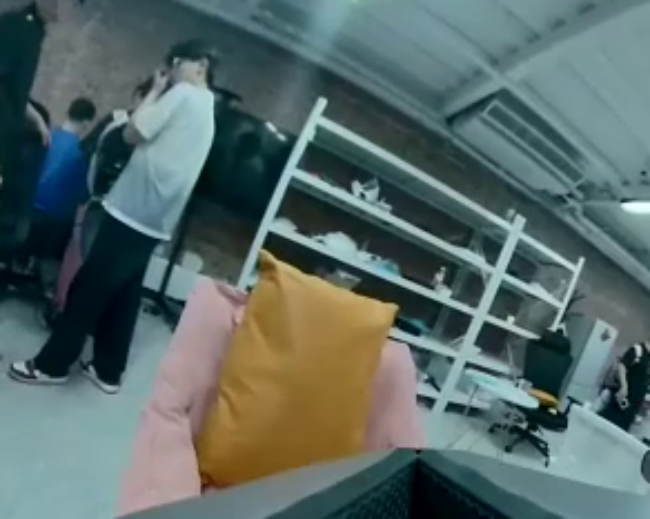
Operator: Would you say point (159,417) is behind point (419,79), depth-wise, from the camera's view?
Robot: no
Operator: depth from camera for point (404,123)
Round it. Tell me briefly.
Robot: The camera is 3.1 metres from point (404,123).
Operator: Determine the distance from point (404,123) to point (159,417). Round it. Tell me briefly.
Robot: Roughly 3.1 metres.
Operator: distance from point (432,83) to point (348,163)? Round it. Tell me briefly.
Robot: Approximately 1.2 metres.
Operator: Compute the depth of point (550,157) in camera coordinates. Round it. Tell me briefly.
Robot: It's 2.6 metres away.
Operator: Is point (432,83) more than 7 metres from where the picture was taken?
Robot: no
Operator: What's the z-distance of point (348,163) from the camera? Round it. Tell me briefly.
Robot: Close to 3.0 metres.
